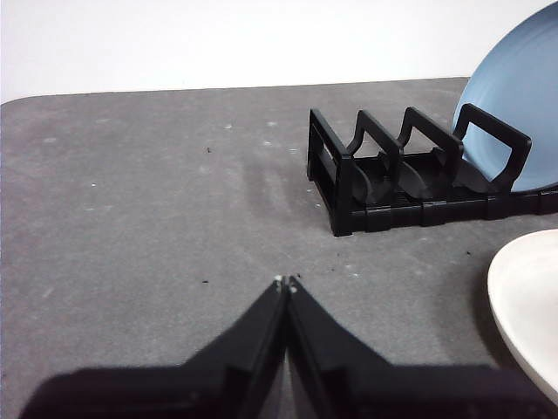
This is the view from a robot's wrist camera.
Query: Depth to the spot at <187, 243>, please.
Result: 34.0 centimetres, roughly.
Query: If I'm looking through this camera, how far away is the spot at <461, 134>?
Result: It's about 43.4 centimetres away.
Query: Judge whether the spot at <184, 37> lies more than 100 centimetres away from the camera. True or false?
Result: False
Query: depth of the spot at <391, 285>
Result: 30.0 centimetres, roughly.
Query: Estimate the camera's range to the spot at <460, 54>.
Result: Approximately 78.2 centimetres.
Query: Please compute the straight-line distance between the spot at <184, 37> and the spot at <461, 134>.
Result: Best guess: 49.7 centimetres.
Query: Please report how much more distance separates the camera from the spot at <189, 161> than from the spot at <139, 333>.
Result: 21.5 centimetres farther.
